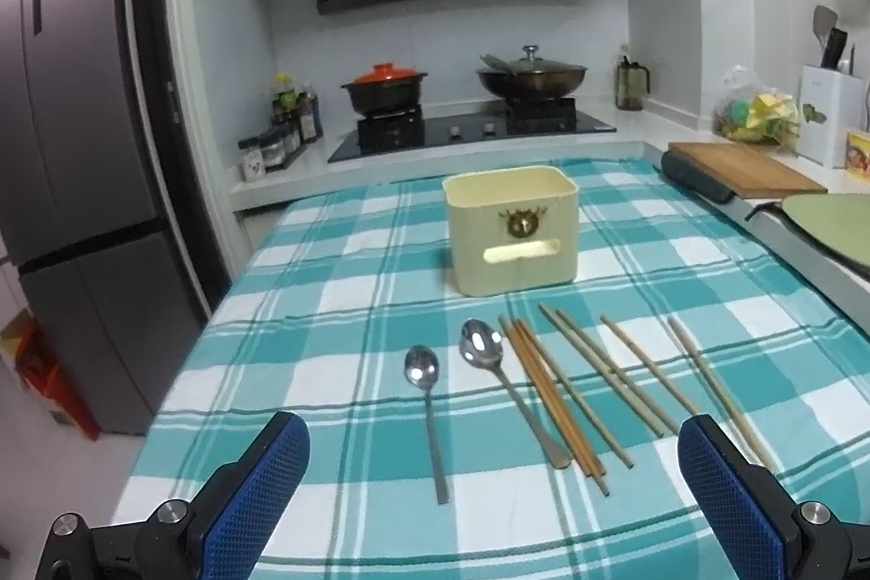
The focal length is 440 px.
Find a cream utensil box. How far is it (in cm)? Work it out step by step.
Position in the image: (512, 223)
Endpoints: (449, 238), (577, 222)
Size in pixels = sqrt((577 - 449)**2 + (238 - 222)**2) = 129 px
Actual size ~ 15.8 cm
Distance from the camera = focal length * actual size / size in pixels = 440 * 15.8 / 129 = 53.9 cm
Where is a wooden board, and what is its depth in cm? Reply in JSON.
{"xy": [743, 167], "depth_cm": 72.4}
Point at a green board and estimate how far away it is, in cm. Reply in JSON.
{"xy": [858, 216], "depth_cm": 54.0}
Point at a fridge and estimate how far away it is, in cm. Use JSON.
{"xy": [130, 297], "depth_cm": 95.3}
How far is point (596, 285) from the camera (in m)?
0.565
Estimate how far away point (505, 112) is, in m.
1.349
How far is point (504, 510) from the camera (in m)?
0.304
